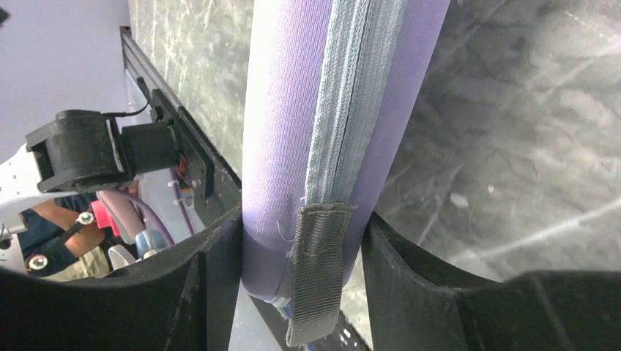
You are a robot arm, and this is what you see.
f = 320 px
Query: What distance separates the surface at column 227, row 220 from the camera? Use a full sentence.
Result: From where the picture was taken, the surface at column 227, row 220 is about 4.9 inches away.
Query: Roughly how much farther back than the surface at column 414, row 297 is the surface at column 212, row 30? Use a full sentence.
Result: The distance from the camera to the surface at column 212, row 30 minus the distance to the surface at column 414, row 297 comes out to 9.1 inches.
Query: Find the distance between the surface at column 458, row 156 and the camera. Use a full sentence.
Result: Relative to the camera, the surface at column 458, row 156 sits at a depth of 5.4 inches.
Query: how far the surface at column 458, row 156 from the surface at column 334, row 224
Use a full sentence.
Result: From the surface at column 458, row 156 to the surface at column 334, row 224 it is 2.7 inches.
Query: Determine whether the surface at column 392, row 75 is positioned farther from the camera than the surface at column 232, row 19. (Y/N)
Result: N
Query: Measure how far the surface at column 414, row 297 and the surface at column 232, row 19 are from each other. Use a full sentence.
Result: Measured in 3D, the distance from the surface at column 414, row 297 to the surface at column 232, row 19 is 10.4 inches.
